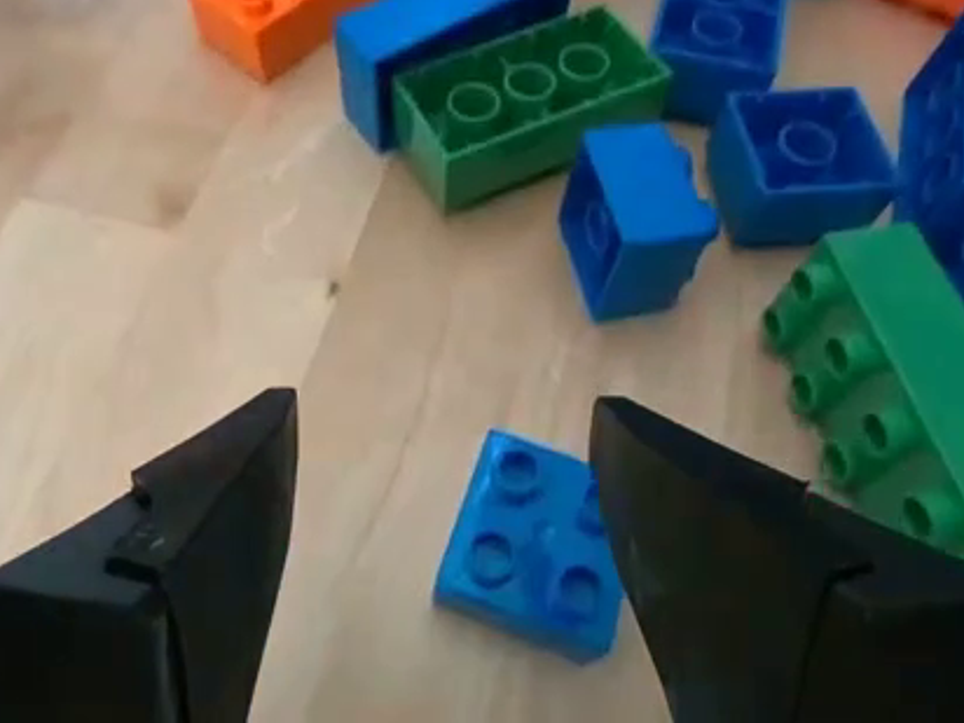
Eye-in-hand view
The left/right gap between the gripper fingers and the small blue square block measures 0.017 m right.
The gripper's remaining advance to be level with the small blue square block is 0.025 m.
